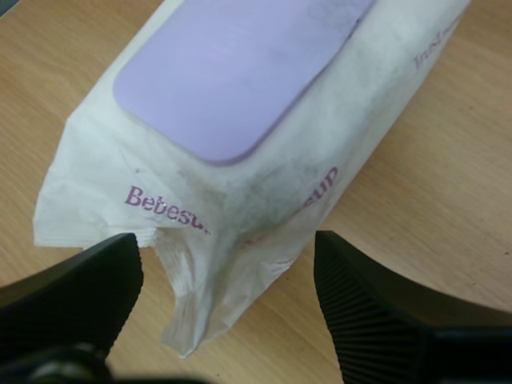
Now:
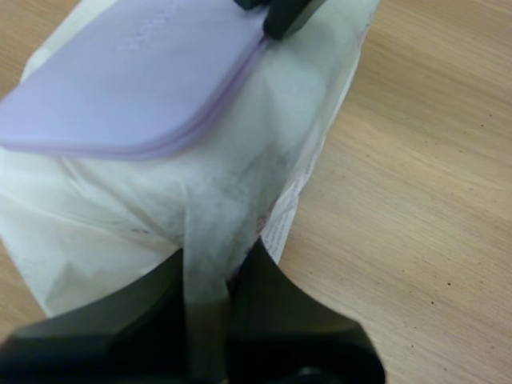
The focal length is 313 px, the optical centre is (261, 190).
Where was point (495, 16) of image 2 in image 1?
out of view
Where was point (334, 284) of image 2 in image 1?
[409, 217]
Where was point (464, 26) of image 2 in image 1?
out of view
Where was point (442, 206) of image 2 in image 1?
out of view
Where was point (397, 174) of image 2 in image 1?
[501, 131]
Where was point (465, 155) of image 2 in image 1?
out of view
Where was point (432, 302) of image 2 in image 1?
[508, 253]
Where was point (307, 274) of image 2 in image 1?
[386, 204]
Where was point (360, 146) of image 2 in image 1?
[465, 101]
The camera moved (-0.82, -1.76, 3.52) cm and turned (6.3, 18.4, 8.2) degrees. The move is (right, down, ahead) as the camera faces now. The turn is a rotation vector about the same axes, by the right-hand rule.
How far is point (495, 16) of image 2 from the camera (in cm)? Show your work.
Match in image 1: out of view, so can't triangulate
Depth by eye ≈ 25.2 cm
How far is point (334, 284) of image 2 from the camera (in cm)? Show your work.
Match in image 1: (409, 217)
Lens distortion: small
Without the rotation = (409, 217) rotated by (-6.3, -18.4, -8.2) degrees = (305, 235)
Shift in y = 235 − 284 = -49 px
Pixels from centre = 235 − 190 = 45 px
Depth = (focal length × move down − pixels from centre × move ahead) ÷ shift = (313 × (-1.76) − 45 × 3.52) ÷ (-49) = (-550.88 − 158.4) ÷ (-49) = -709.28 ÷ (-49) = 14.5 cm
